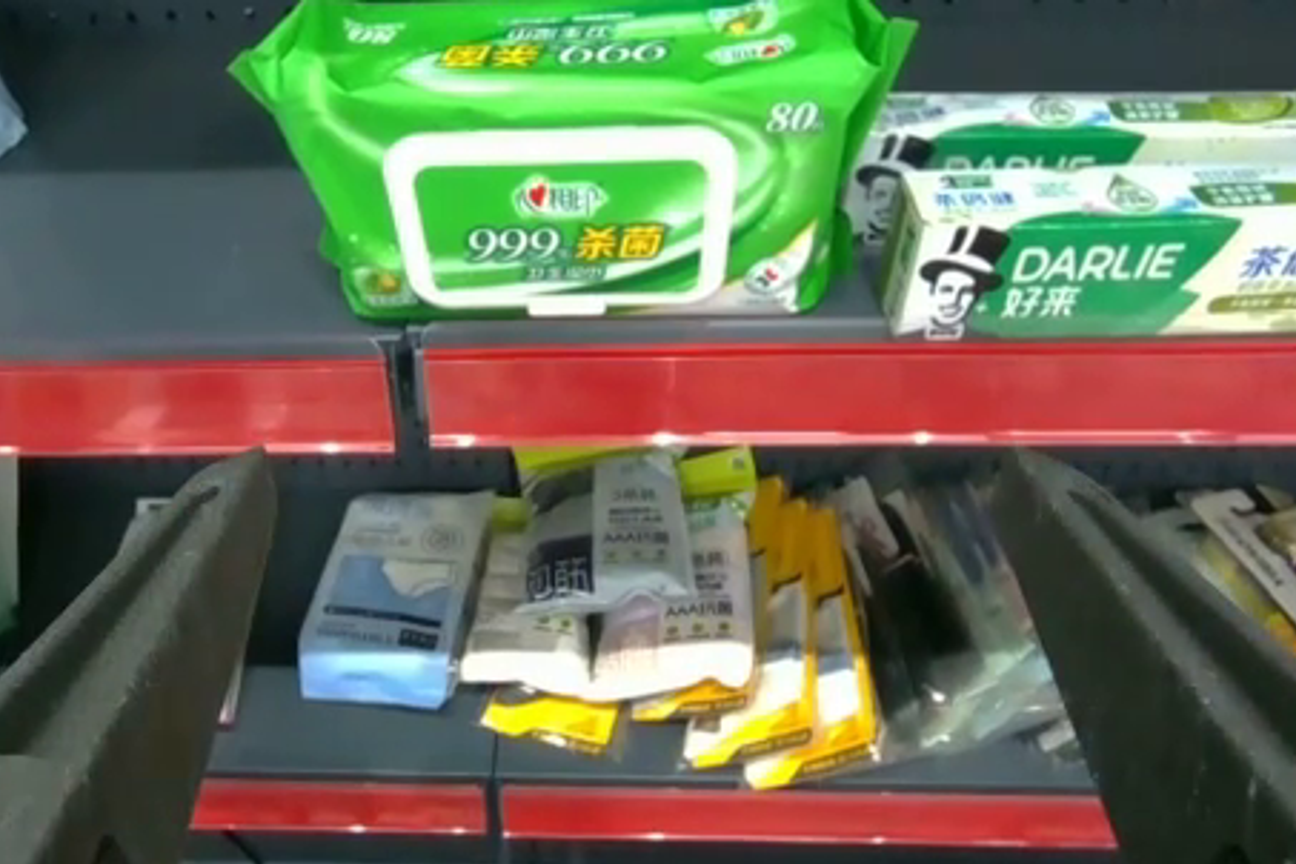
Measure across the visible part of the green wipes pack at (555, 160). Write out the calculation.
True size ~ 18.5 cm
Edges: (298, 160), (851, 160)
Size in the image = 851 - 298 = 553 px
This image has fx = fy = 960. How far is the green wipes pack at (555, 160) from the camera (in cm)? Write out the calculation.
Depth = focal length * true size / size in the image = 960 * 18.5 / 553 = 32.1 cm
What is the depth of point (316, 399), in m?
0.395
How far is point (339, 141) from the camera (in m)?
0.318
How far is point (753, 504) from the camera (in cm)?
77.7
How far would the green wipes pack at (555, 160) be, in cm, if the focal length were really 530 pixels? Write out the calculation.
Depth = focal length * true size / size in the image = 530 * 18.5 / 553 = 17.7 cm
